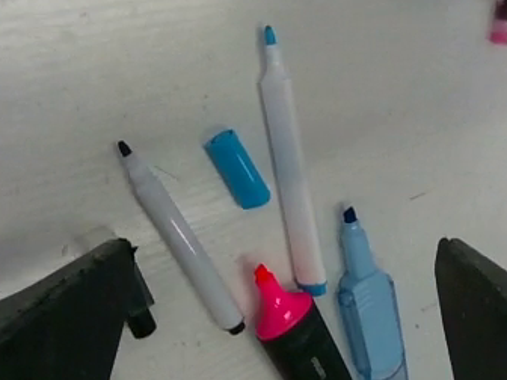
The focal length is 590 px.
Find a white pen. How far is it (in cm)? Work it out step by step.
Position in the image: (290, 171)
Endpoints: (264, 26), (312, 295)
Apparent span = √((312 − 264)² + (295 − 26)²) = 273 px
Physical span ≈ 11.1 cm
Distance = focal length × physical span ÷ apparent span = 590 × 11.1 ÷ 273 = 24.0 cm
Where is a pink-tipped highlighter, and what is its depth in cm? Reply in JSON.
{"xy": [314, 368], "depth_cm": 24.2}
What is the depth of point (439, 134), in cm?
28.7
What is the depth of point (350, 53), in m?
0.253
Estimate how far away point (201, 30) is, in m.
0.215
